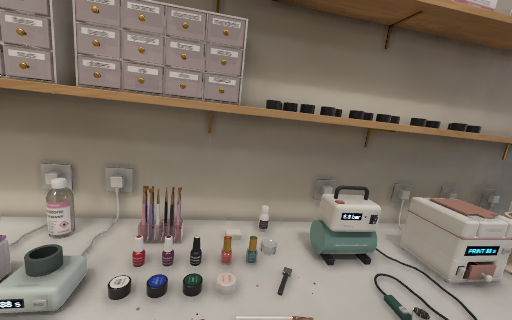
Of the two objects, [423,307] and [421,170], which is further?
[421,170]

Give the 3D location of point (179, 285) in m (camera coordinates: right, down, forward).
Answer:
(-0.176, 0.289, 0.529)

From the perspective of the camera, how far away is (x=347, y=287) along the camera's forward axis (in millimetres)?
582

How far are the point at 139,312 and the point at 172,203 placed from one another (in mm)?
279

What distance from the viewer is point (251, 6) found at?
2.373 ft

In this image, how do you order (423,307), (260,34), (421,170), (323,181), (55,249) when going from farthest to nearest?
(421,170)
(323,181)
(260,34)
(423,307)
(55,249)

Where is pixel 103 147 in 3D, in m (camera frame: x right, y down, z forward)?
(-0.488, -0.040, 0.736)

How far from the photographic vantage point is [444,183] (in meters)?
1.01

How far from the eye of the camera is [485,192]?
1051 mm

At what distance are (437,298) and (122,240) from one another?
0.86 m

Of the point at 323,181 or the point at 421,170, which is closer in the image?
the point at 323,181

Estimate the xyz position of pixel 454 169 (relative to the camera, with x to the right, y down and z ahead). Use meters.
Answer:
(0.866, 0.041, 1.003)

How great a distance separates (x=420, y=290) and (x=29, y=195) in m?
1.18

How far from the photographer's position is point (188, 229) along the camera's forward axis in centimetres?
77.1

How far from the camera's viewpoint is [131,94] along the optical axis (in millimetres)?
565

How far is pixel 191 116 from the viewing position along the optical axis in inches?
30.04

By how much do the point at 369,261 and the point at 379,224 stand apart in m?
0.35

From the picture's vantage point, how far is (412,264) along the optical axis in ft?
2.34

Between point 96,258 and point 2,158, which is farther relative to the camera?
point 2,158

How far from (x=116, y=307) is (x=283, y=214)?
0.59 meters

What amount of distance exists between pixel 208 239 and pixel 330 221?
377 millimetres

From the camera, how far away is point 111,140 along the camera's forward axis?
0.74m

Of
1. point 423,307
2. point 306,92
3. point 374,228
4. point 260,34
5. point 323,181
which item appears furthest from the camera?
point 323,181
